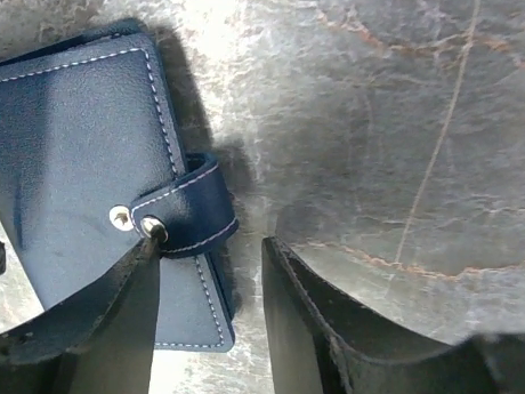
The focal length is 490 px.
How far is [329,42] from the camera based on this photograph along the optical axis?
123 millimetres

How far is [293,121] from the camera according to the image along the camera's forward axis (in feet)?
0.442

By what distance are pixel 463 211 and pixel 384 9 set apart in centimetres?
5.5

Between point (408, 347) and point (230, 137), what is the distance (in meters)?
0.086

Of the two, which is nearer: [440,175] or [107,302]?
[107,302]

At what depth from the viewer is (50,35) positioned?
144 millimetres

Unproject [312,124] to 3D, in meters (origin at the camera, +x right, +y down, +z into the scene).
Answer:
(0.013, -0.020, 0.133)

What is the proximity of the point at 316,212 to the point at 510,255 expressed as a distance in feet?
0.168

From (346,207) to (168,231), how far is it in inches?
2.02

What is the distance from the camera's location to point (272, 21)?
0.124 metres

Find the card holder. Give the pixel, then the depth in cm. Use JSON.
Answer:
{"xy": [66, 155], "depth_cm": 14.7}

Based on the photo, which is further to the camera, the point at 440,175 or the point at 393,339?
the point at 440,175

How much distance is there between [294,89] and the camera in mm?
130

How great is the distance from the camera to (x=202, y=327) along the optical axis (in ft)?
0.547

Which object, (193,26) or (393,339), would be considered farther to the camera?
(193,26)

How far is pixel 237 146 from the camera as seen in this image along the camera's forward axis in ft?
0.469

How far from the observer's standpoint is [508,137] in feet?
0.399

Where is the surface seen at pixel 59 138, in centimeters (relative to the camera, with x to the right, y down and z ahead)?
(-6.3, -1.8, 14.6)
